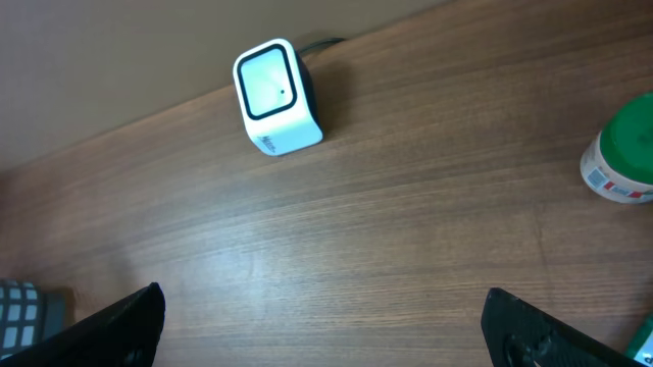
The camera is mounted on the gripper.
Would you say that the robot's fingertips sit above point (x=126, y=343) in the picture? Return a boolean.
True.
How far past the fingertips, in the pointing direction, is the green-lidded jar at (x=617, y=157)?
16.0 cm.
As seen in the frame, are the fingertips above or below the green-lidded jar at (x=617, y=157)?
Below.
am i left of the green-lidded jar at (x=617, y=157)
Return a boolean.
True
